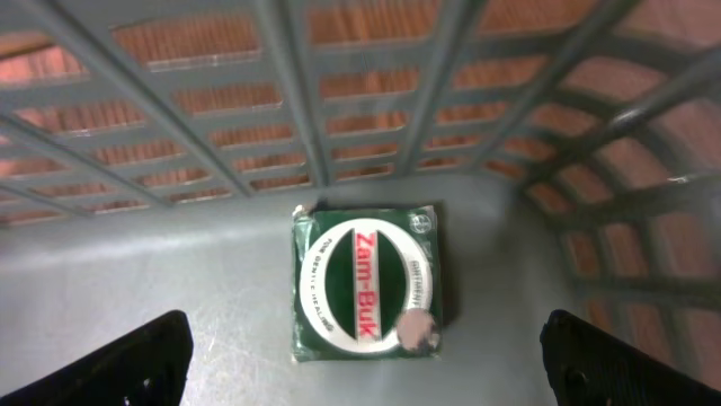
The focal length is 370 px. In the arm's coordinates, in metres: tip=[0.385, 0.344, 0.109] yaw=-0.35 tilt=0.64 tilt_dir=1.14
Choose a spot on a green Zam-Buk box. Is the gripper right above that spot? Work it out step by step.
Green Zam-Buk box: pixel (366, 281)
Where the gripper would land: (353, 310)
Offset right in the image ~ 0.005 m
Offset up in the image ~ 0.012 m
Image right, in the arm's axes = (cos(yaw), sin(yaw)) = (cos(-0.35), sin(-0.35)) = (0.939, -0.343)
Image up, in the arm's axes = (-sin(yaw), cos(yaw)) = (0.343, 0.939)
Move = offset right * image right + offset up * image up = 0.005 * (0.939, -0.343) + 0.012 * (0.343, 0.939) = (0.009, 0.010) m
New position = tip + move = (0.385, 0.344) + (0.009, 0.010) = (0.394, 0.354) m
Length of the move = sqrt(0.009**2 + 0.010**2) = 0.013 m
Lined up (within 0.02 m)? 0.013 < 0.02, so yes
